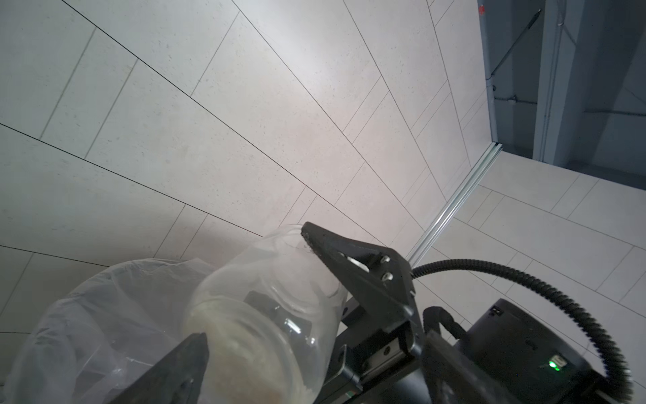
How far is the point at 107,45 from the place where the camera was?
0.261 meters

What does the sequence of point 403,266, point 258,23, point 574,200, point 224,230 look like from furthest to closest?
point 574,200 → point 224,230 → point 258,23 → point 403,266

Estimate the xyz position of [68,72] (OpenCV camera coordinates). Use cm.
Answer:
(-27.8, -14.9, 25.6)

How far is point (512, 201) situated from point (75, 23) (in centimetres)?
102.3

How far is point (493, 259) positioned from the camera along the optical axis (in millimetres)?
703

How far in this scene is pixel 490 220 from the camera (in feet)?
2.432

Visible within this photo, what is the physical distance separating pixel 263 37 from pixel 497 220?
2.696 feet

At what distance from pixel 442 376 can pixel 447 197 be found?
33.32 inches

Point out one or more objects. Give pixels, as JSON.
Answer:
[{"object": "lidless clear glass jar", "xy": [266, 297]}]

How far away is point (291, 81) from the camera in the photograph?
0.357 m

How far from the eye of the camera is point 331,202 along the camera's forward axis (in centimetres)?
52.1

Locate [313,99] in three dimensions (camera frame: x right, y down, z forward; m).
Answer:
(-0.001, -0.180, 0.387)

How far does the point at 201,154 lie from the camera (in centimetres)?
34.4

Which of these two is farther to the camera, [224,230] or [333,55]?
[224,230]

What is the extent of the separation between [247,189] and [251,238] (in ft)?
0.331

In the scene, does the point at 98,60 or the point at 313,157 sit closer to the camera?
the point at 98,60

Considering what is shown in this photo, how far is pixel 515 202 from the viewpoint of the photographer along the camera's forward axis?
2.339 ft

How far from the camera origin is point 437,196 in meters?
0.759
